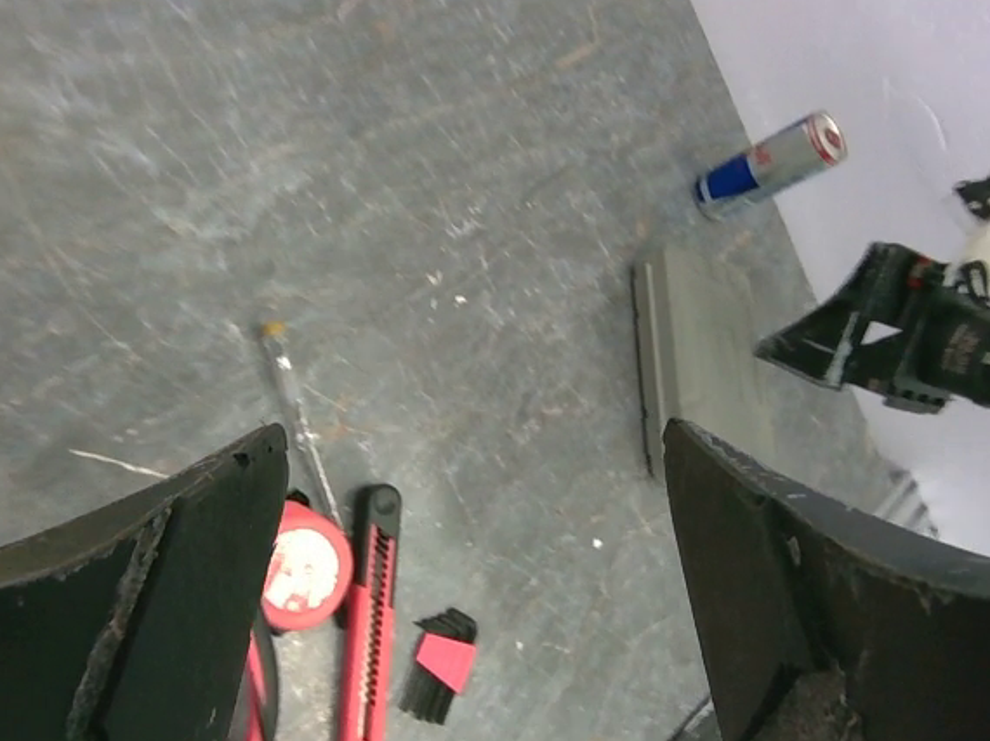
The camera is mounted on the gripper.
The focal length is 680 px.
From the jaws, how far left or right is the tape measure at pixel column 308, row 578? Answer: left 8.7 centimetres
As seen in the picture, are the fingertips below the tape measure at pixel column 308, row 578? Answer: no
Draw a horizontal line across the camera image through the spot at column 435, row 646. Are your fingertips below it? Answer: no
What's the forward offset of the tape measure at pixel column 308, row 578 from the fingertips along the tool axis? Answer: approximately 5.6 centimetres
